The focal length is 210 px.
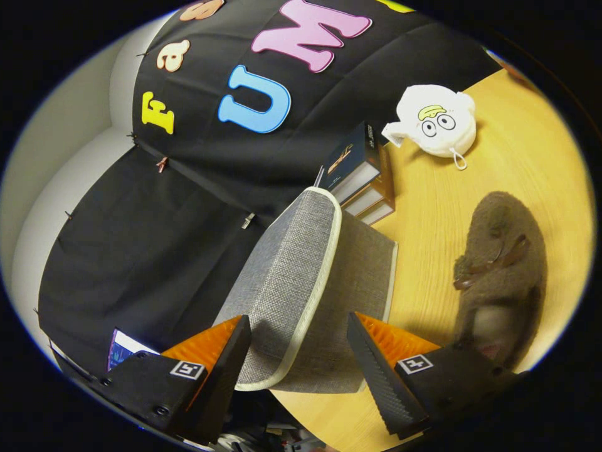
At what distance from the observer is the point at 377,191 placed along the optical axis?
1.097ft

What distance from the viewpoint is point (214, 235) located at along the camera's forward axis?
1023 millimetres

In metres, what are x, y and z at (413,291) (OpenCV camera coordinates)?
(0.140, 0.092, 0.216)

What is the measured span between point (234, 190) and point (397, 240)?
0.94 m

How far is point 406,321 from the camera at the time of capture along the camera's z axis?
0.19 metres

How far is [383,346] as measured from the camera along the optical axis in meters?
0.09

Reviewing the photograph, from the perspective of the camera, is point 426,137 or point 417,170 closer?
point 426,137

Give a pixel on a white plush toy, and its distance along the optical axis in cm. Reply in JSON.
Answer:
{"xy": [439, 122], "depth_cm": 22.0}

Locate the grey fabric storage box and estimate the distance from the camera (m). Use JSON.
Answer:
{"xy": [369, 270], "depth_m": 0.238}

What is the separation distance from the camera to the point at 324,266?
180 mm

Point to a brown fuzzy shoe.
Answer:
[503,270]

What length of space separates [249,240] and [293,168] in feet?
1.64

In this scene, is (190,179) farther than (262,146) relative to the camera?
Yes

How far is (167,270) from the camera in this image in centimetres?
86.5

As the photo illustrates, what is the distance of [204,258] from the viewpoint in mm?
962

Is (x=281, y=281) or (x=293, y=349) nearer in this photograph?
(x=293, y=349)

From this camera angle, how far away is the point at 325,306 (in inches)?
7.42

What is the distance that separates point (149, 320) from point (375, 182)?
1.17 metres

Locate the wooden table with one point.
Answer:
[519, 169]

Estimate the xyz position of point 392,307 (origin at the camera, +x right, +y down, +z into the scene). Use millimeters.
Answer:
(120, 120, 229)

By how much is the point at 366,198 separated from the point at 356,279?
192 millimetres
